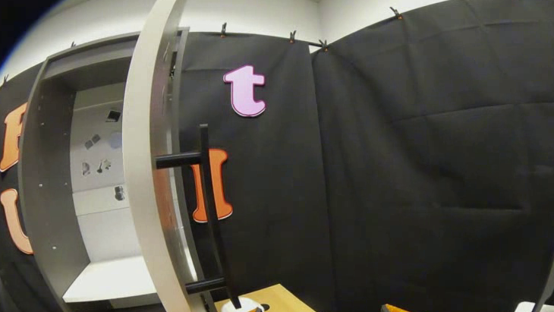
Find the distance between the spot at pixel <193, 93> and the camera.
~95 centimeters

Can you tell if the spot at pixel <248, 121> is closer to the camera than the spot at pixel <404, 135>?
no

Compute the depth of the spot at pixel <253, 62> in camera coordinates.
~109 centimeters

Next, the distance between the spot at pixel <253, 62> and the spot at pixel <288, 259>.
~106 centimeters

What's the depth of the spot at pixel <259, 25> in this frame?
~154 centimeters

Quick one: depth of the spot at pixel <284, 214>?
~104 centimeters

Give the depth of the spot at pixel <288, 259> relative to the camera.
~102 centimeters

